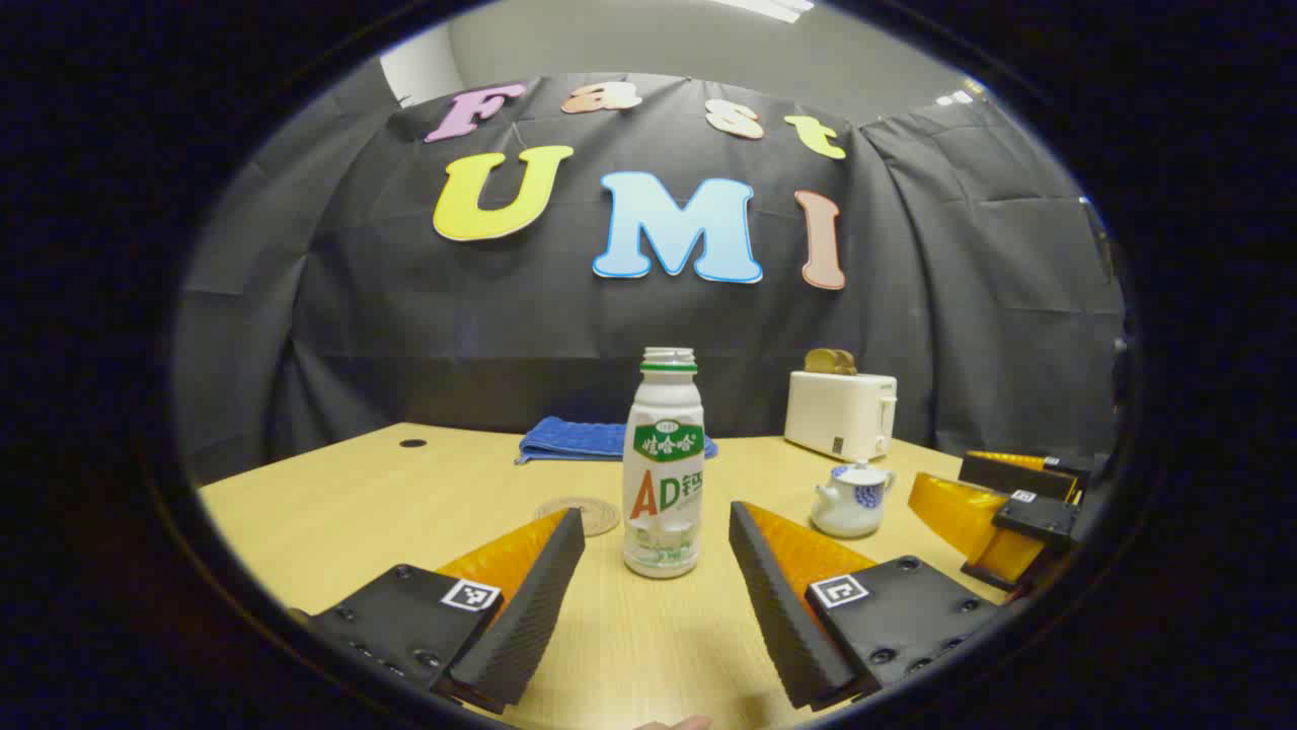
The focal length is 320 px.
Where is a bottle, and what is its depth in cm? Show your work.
Position in the image: (664, 424)
Edges: (624, 461), (704, 463)
Size in the image = √((704 - 624)² + (463 - 461)²) = 80 px
Real size ≈ 5.9 cm
Distance from the camera = focal length × real size / size in the image = 320 × 5.9 / 80 = 23.6 cm
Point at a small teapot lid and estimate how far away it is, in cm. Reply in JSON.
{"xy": [857, 475], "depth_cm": 26.9}
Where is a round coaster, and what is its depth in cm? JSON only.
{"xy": [601, 518], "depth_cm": 34.0}
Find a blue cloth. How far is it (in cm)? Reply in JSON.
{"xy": [583, 442], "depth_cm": 56.2}
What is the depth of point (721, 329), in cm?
68.5
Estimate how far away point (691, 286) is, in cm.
67.4
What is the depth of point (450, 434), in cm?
61.5
